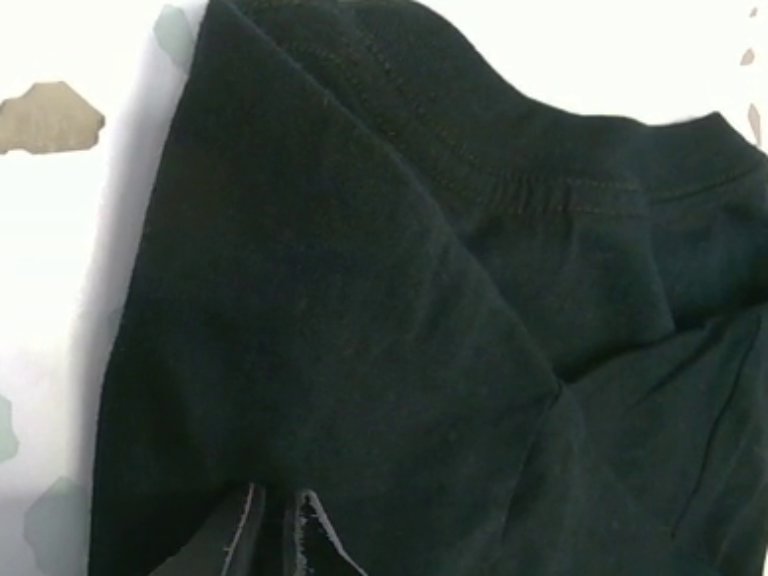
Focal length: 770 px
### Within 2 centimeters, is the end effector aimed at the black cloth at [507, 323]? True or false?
false

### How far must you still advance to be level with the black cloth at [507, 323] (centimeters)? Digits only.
4.6

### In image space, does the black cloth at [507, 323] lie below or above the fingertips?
above

